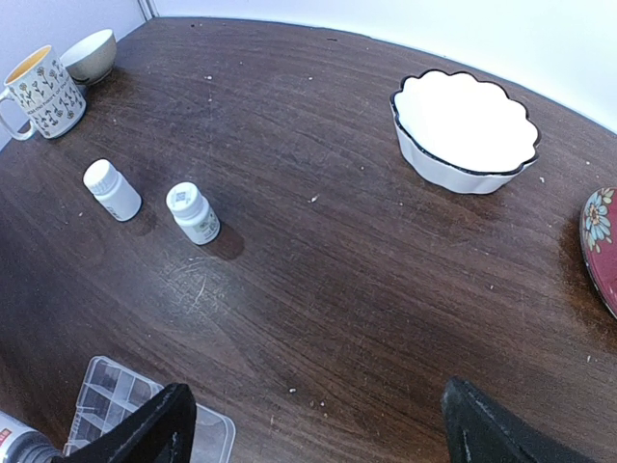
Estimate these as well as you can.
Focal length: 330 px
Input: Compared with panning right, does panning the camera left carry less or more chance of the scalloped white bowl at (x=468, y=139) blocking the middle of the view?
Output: Less
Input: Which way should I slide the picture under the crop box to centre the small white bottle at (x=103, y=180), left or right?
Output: Right
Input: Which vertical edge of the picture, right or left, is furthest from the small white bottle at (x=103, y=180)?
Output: Right
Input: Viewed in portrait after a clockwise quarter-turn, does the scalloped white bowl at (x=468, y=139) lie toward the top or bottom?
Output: Bottom
